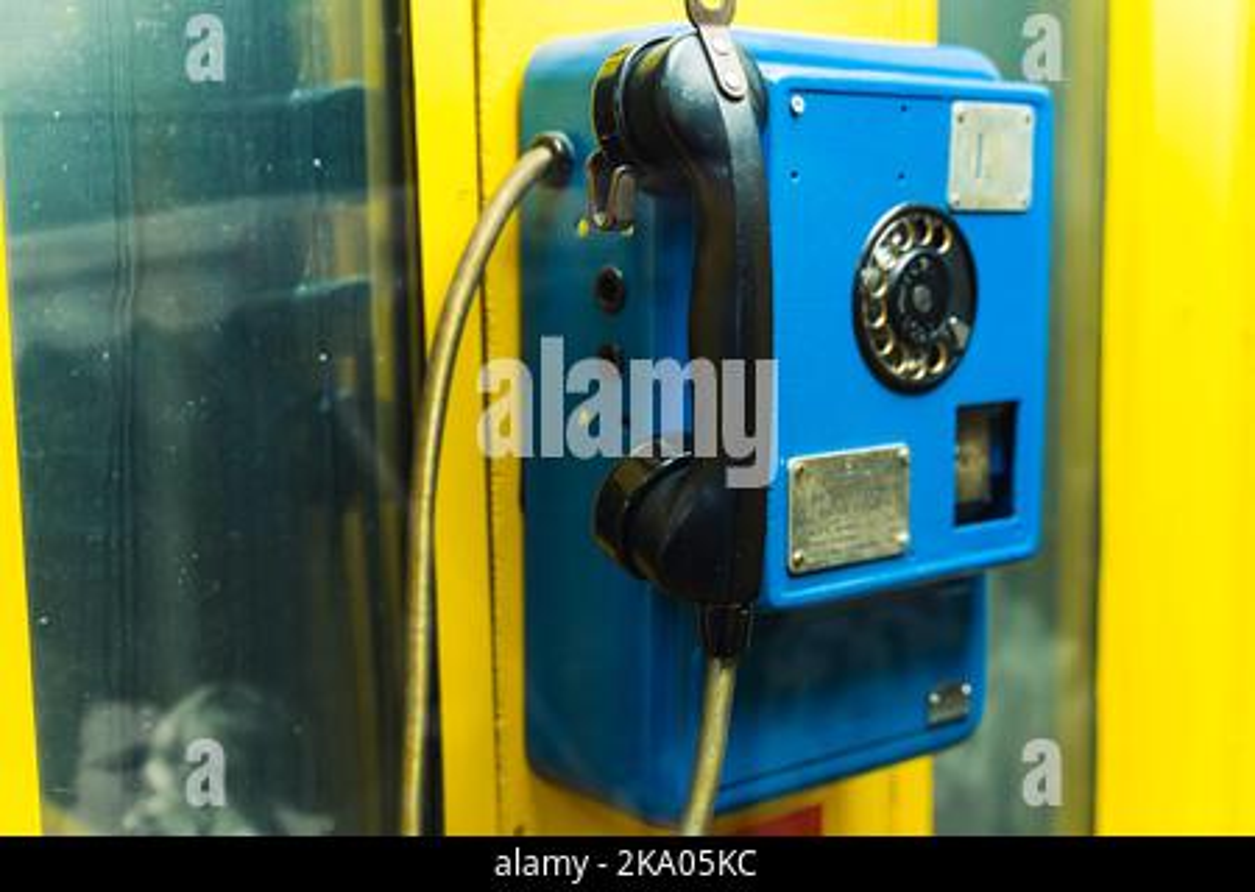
* **true width of the metal plate on phone at (849, 508):** 0.060 m.
* **the coin slot at (985, 464) length:** 0.051 m.
* **the coin slot at (985, 464) observed depth:** 1.047 m.
* **distance camera to the metal plate on phone at (849, 508):** 0.968 m.
